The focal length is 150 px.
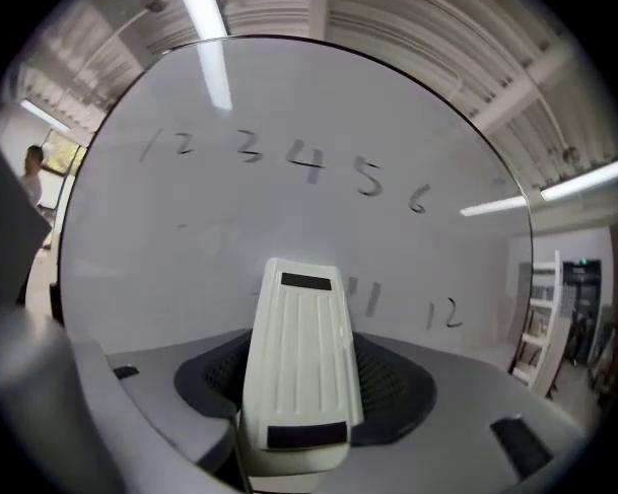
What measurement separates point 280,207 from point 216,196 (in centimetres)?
5.5

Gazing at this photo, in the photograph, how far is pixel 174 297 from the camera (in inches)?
3.81

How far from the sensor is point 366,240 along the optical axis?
12.5 cm

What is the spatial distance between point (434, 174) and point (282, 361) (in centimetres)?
23.3

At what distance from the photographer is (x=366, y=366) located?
64 mm

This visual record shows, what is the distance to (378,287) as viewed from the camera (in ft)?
0.40

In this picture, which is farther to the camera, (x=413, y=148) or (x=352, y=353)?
(x=413, y=148)

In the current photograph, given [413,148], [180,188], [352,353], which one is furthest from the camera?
[413,148]

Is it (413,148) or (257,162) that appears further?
(413,148)

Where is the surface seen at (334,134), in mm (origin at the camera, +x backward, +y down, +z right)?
(-131, -111, 26)

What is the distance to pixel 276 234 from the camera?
0.378 ft

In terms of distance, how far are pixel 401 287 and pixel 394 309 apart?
0.83 inches

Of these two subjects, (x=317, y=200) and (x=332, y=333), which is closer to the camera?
(x=332, y=333)

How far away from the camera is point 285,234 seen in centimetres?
11.6

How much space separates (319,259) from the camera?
118 millimetres

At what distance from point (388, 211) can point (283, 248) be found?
99 mm

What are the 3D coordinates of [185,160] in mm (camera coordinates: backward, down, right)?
(-108, -82, -116)

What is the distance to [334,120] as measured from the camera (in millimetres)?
133

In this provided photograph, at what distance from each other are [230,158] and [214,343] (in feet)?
0.54

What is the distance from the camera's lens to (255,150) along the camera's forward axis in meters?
0.12

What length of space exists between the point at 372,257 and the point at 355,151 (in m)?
0.10

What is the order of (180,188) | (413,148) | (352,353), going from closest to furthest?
1. (352,353)
2. (180,188)
3. (413,148)

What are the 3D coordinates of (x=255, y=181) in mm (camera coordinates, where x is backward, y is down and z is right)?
(-116, -55, -44)
